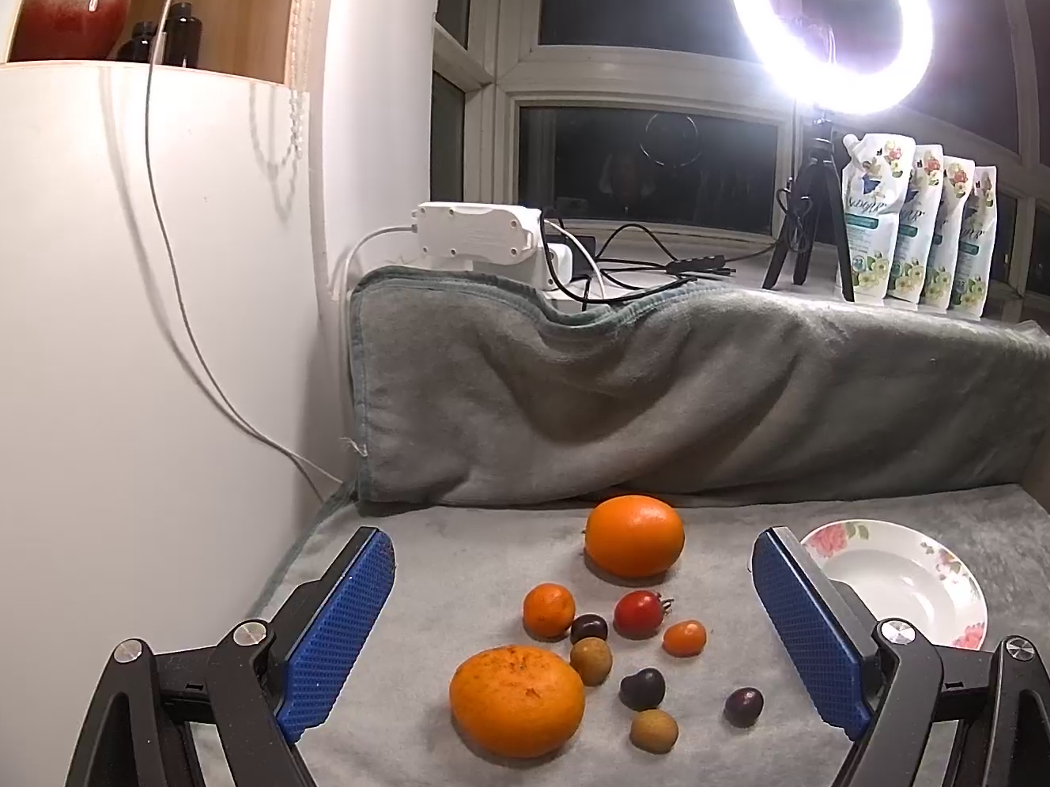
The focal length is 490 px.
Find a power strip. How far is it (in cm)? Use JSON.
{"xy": [477, 237], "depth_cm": 41.2}
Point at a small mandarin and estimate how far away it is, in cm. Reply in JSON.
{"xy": [549, 610], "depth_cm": 30.2}
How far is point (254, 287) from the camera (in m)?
0.313
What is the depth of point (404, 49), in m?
0.478
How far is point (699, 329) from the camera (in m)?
0.401
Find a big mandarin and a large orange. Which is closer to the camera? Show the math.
Big mandarin: at (518, 701), depth ≈ 21.1 cm
Large orange: at (635, 535), depth ≈ 34.3 cm
Compare the depths: 21.1 < 34.3
Closer to the camera: big mandarin
